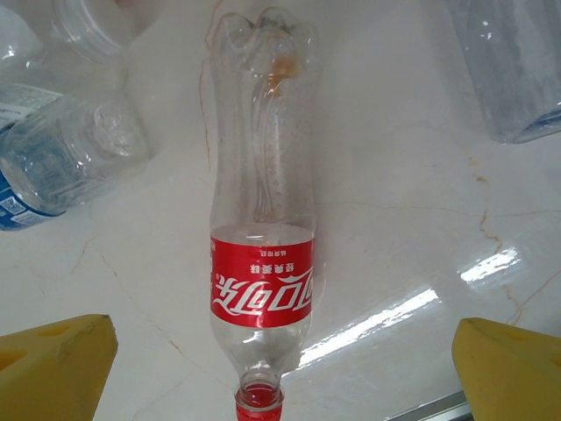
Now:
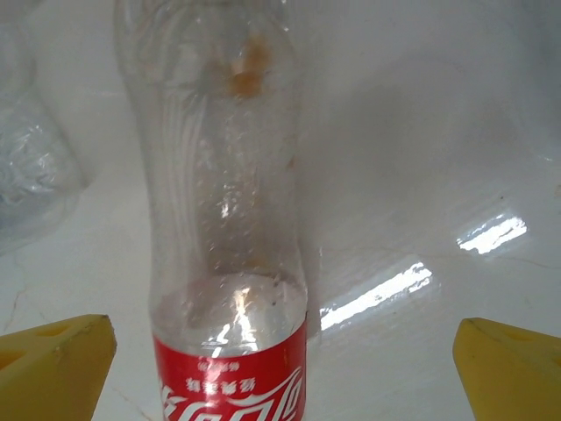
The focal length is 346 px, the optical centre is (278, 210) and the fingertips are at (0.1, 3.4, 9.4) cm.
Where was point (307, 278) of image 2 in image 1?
[317, 222]
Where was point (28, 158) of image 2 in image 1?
[119, 133]
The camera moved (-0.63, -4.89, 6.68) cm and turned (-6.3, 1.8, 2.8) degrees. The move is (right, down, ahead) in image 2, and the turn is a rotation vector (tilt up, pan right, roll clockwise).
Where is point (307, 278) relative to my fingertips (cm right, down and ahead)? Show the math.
Match in image 1: (317, 222)
Lens distortion: small
Corrected for the turn = (317, 222) rotated by (6.3, -1.8, -2.8) degrees = (306, 182)
Shift in y = 182 - 278 = -96 px
Pixels from centre = 182 - 210 = -28 px
Depth = (focal length * move down - pixels from centre * move ahead) / shift = (346 * (-4.89) - (-28) * 6.68) / (-96) = (-1691.94 - (-187.04)) / (-96) = -1504.9 / (-96) = 15.7 cm
Right of the camera = (x - centre x) * depth / focal length = (307 - 278) * 15.7 / 346 = 1.3 cm
Down from the camera = (y - centre y) * depth / focal length = (278 - 210) * 15.7 / 346 = 3.1 cm
From the fingertips = (right, down, depth) - fingertips = (1.3, 3.1, 15.7) - (0.1, 3.4, 9.4) = (1.2, -0.3, 6.3) cm
Between the fingers? no
